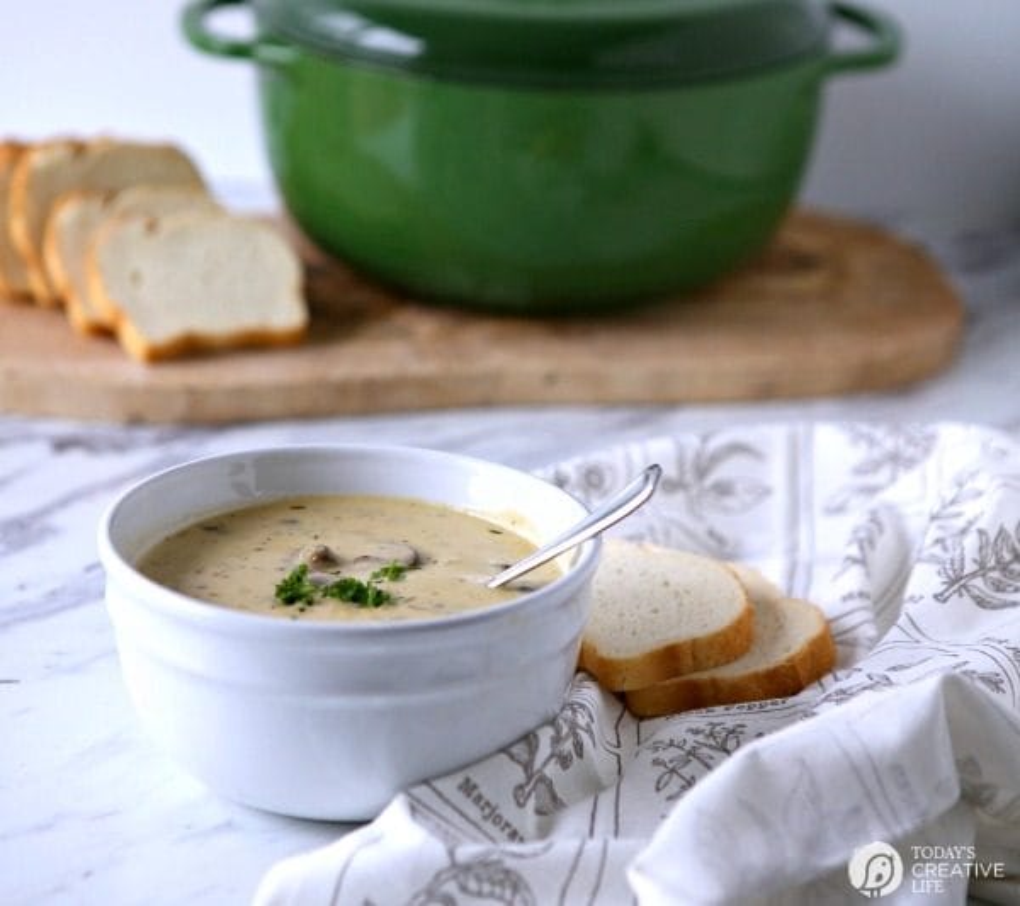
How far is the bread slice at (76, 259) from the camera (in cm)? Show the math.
Endpoints: (193, 186), (78, 331)
Actual span ≈ 9.0 cm
Apparent span = √((193 − 78)² + (331 − 186)²) = 185 px
Focal length ≈ 2750 px
Distance from the camera = focal length × actual span / apparent span = 2750 × 9.0 / 185 = 133.8 cm
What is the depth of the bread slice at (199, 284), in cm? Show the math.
Endpoints: (90, 284), (304, 284)
Actual span ≈ 10.2 cm
Apparent span = 304 − 90 = 214 px
Distance from the camera = focal length × actual span / apparent span = 2750 × 10.2 / 214 = 131.1 cm
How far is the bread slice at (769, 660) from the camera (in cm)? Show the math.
Endpoints: (759, 574), (638, 717)
Actual span ≈ 6.7 cm
Apparent span = √((759 − 638)² + (717 − 574)²) = 187 px
Distance from the camera = focal length × actual span / apparent span = 2750 × 6.7 / 187 = 98.5 cm
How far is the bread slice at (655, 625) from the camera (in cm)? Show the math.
Endpoints: (584, 628), (752, 626)
Actual span ≈ 6.1 cm
Apparent span = √((752 − 584)² + (628 − 626)²) = 168 px
Distance from the camera = focal length × actual span / apparent span = 2750 × 6.1 / 168 = 99.9 cm
